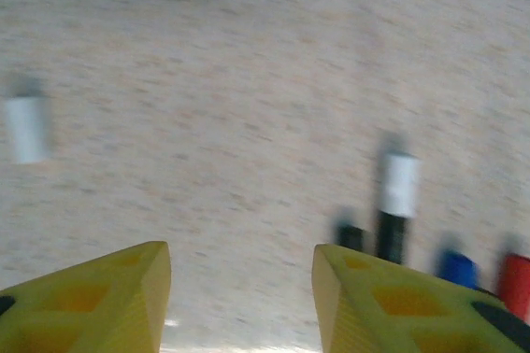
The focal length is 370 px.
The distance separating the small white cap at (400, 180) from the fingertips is 125 mm.
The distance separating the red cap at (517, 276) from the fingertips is 192 mm.
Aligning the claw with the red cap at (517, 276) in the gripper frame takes 152 mm right and 90 mm down.
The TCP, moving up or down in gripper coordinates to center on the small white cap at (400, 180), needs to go 35 mm down.
